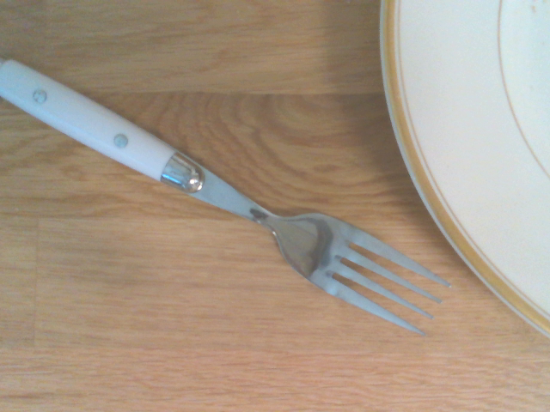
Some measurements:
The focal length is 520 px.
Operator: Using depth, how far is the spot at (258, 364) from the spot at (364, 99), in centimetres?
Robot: About 8.2 cm.
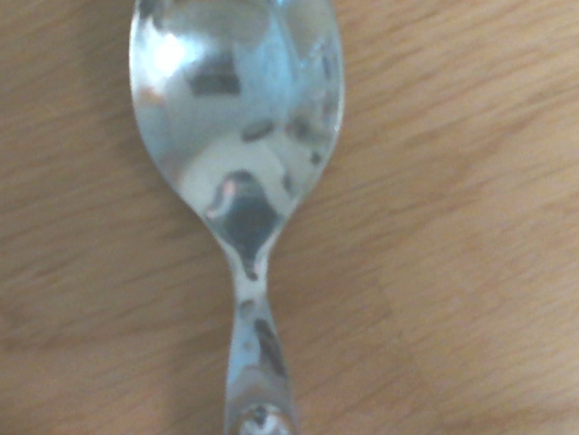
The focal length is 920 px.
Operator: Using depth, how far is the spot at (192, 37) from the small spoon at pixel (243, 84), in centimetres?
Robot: About 1.1 cm.
